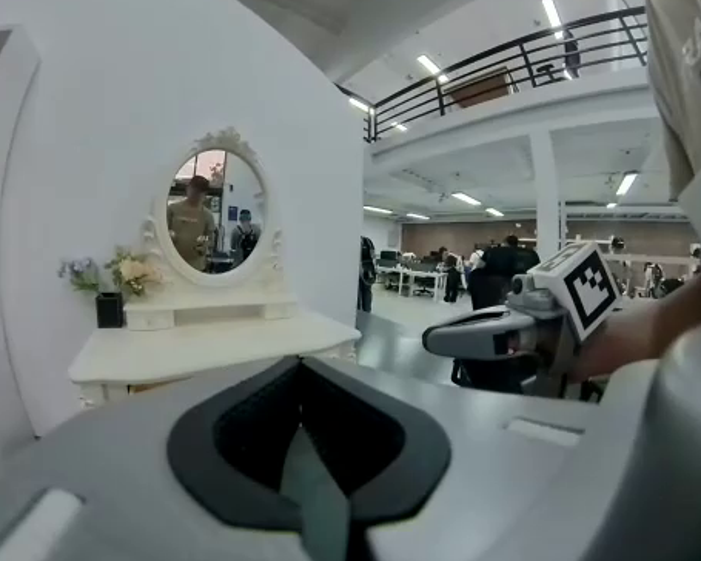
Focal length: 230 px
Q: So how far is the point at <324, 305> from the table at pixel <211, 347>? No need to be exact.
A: Around 0.8 meters
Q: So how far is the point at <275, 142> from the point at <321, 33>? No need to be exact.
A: Around 4.7 meters
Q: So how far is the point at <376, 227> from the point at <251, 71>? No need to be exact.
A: Around 4.9 meters
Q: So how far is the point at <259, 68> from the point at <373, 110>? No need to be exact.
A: Around 3.5 meters
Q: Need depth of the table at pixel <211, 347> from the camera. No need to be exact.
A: Around 0.7 meters
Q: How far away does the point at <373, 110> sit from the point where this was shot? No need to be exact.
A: Around 3.6 meters
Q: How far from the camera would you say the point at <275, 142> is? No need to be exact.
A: Around 1.0 meters
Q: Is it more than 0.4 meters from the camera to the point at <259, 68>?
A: Yes
